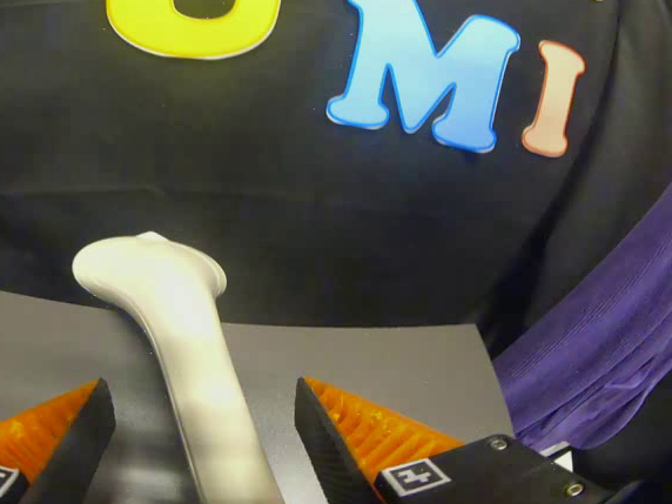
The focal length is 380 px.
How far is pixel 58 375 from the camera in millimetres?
182

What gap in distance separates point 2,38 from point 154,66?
0.848 ft

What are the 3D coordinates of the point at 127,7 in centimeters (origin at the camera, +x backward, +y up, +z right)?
(-38.6, 40.9, -26.4)

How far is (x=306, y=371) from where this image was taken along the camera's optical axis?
0.829 ft

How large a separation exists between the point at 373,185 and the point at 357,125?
14.5cm

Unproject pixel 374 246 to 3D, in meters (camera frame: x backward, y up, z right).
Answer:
(-0.858, 0.014, 0.086)

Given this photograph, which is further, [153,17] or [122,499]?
[153,17]

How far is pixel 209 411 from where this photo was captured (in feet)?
0.524

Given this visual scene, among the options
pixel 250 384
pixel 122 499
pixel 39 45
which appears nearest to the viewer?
pixel 122 499

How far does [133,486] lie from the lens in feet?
0.504

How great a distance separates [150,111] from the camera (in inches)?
20.28

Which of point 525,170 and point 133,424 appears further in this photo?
point 525,170

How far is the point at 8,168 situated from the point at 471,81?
34.43 inches

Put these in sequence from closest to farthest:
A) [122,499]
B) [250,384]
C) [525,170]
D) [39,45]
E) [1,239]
[122,499] < [250,384] < [39,45] < [1,239] < [525,170]

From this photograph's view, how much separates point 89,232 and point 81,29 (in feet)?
1.414

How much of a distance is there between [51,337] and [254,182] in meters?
0.520

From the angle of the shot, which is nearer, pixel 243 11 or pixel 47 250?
pixel 243 11

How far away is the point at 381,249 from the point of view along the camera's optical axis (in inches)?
34.32

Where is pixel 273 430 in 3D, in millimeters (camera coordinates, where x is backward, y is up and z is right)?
(-213, -126, -29)

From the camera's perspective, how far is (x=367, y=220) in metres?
0.802

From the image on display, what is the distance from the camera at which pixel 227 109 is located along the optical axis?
0.563 m

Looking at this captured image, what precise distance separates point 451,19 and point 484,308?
37.24 inches

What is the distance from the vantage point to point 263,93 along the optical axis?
1.856ft
